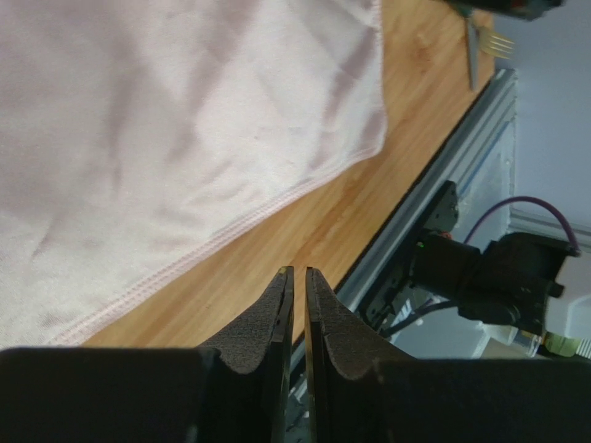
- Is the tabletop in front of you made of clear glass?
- No, the tabletop has a light brown wood-like surface.
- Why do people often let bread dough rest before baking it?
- So that it can rise
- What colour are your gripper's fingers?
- Your gripper's fingers are black.
- Is the fork at 494,45 less than 0.2 m from the camera?
- no
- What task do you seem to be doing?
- Handling or folding a cloth
